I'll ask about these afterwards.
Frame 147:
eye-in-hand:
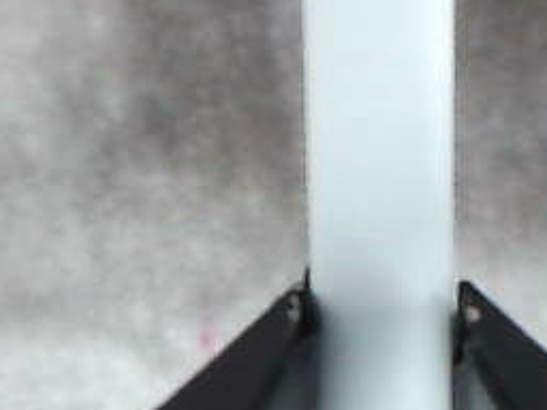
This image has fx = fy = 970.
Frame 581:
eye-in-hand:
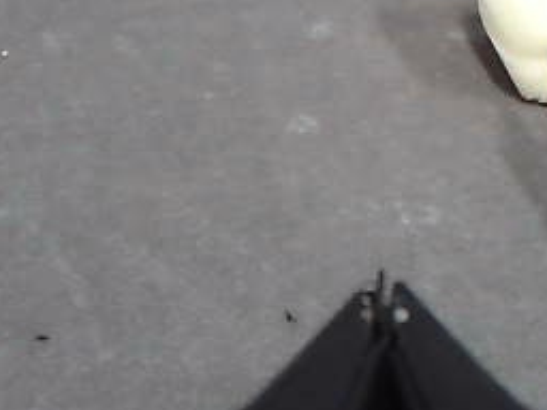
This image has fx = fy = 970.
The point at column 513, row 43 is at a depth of 0.394 meters.
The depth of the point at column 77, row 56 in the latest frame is 0.439 meters.
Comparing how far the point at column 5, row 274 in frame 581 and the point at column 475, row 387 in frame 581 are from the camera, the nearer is the point at column 475, row 387 in frame 581.
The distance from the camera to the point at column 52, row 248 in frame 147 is 0.162 meters.
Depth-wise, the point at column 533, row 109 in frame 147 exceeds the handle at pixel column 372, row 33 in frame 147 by 0.043 meters.
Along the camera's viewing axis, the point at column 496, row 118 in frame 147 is 0.151 meters out.
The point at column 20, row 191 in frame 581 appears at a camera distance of 0.357 meters.
